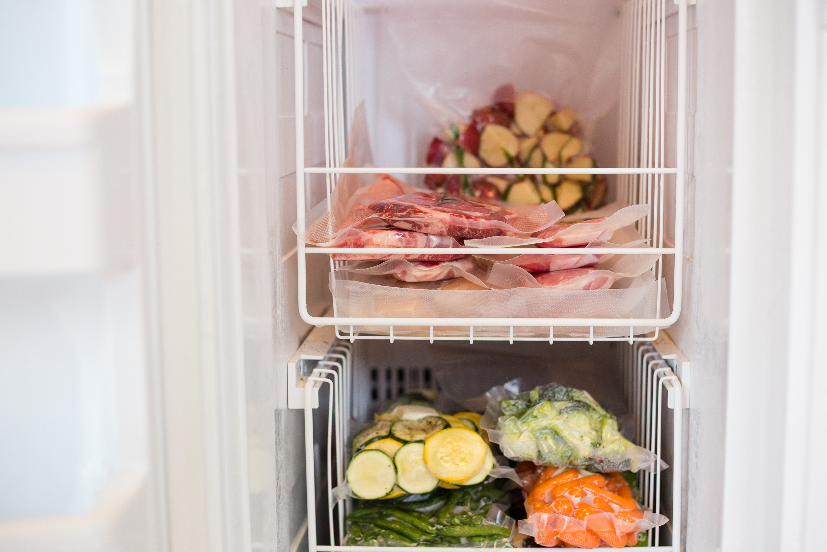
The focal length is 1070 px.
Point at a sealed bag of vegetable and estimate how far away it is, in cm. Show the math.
Pixel: (562, 431)
Edges: (487, 410), (664, 464)
Size in pixels = √((664 - 487)² + (464 - 410)²) = 185 px
True size ≈ 17.8 cm
Depth = focal length × true size / size in pixels = 1070 × 17.8 / 185 = 103.0 cm
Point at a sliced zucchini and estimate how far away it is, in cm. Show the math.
Pixel: (455, 453)
Edges: (425, 459), (488, 448)
Size in pixels = √((488 - 425)² + (459 - 448)²) = 64 px
True size ≈ 6.1 cm
Depth = focal length × true size / size in pixels = 1070 × 6.1 / 64 = 102.0 cm
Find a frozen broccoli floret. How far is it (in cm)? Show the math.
Pixel: (577, 425)
Edges: (559, 401), (593, 447)
Size in pixels = √((593 - 559)² + (447 - 401)²) = 57 px
True size ≈ 5.4 cm
Depth = focal length × true size / size in pixels = 1070 × 5.4 / 57 = 101.4 cm
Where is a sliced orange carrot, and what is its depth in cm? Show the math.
Pixel: (578, 483)
Edges: (538, 486), (604, 478)
Size in pixels = √((604 - 538)² + (486 - 478)²) = 66 px
True size ≈ 6.5 cm
Depth = focal length × true size / size in pixels = 1070 × 6.5 / 66 = 105.4 cm
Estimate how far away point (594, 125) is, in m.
1.25
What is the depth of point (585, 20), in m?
1.25
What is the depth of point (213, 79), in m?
0.81
